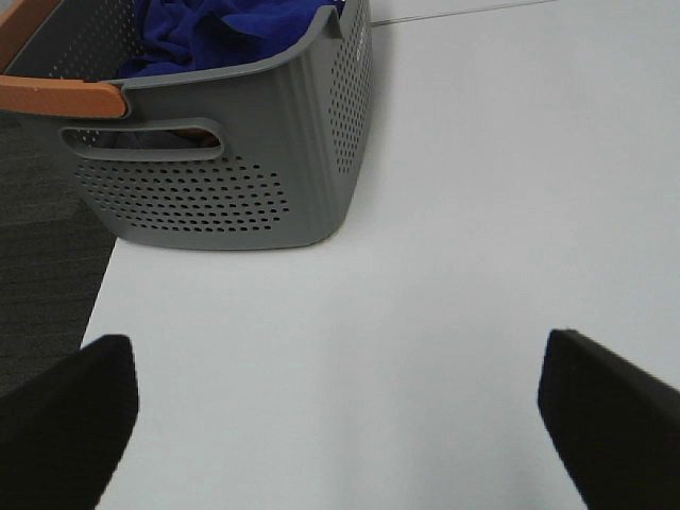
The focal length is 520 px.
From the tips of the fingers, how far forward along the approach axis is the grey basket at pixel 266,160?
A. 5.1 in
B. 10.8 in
B. 10.8 in

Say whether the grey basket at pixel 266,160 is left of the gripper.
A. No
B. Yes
B. Yes

